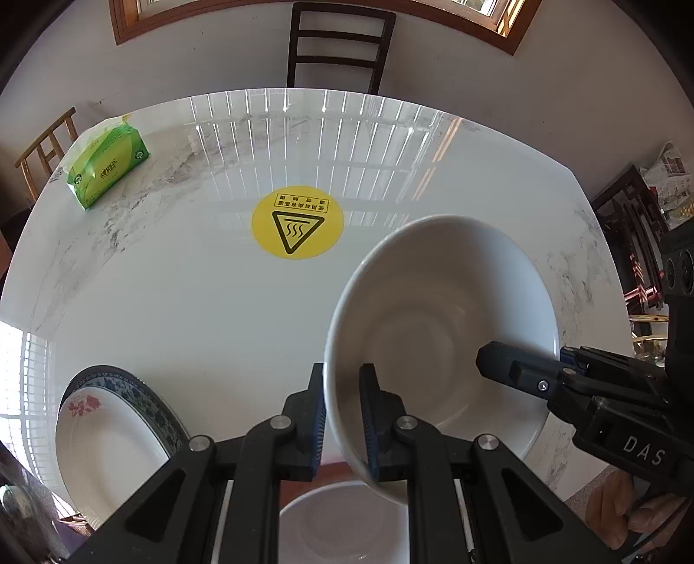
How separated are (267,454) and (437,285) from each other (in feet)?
0.36

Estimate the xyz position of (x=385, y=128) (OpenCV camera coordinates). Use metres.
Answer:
(0.069, -0.272, 0.355)

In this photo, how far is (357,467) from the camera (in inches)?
2.99

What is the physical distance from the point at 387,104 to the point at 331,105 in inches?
4.36

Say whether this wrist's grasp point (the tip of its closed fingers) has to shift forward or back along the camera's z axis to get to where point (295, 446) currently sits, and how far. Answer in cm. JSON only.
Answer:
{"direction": "back", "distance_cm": 6.0}

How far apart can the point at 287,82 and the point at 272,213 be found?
83.4 centimetres

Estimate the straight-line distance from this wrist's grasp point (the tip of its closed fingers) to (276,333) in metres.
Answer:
0.11

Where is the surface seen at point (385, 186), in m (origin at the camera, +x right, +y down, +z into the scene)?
(0.053, -0.141, 0.306)

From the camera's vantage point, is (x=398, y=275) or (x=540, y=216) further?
(x=540, y=216)

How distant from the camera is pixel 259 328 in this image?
0.23 metres

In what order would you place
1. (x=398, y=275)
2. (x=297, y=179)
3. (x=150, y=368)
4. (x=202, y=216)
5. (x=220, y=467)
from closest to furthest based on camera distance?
(x=220, y=467), (x=398, y=275), (x=150, y=368), (x=202, y=216), (x=297, y=179)

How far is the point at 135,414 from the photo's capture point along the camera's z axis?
0.491 ft

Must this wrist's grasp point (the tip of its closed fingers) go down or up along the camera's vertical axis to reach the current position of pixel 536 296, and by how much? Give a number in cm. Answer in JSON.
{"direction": "up", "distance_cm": 3.7}

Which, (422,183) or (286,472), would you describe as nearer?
(286,472)

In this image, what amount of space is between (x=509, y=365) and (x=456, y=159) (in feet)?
1.23

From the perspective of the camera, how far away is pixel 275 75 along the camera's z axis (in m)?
0.70

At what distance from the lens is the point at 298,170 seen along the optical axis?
0.30 metres

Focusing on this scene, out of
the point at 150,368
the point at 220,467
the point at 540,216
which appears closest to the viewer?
the point at 220,467

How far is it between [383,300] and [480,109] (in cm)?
126.5

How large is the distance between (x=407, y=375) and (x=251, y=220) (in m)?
0.22

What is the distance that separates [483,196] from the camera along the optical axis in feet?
1.09

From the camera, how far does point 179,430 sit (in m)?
0.16

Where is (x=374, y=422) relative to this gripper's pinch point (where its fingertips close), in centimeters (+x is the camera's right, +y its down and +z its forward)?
(1.1, 0.4, -5.2)

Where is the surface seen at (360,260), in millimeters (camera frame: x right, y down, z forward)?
(18, -40, 264)

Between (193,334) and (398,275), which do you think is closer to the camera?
(398,275)

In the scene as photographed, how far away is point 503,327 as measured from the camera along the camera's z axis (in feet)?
0.40

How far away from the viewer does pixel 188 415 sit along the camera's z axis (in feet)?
0.62
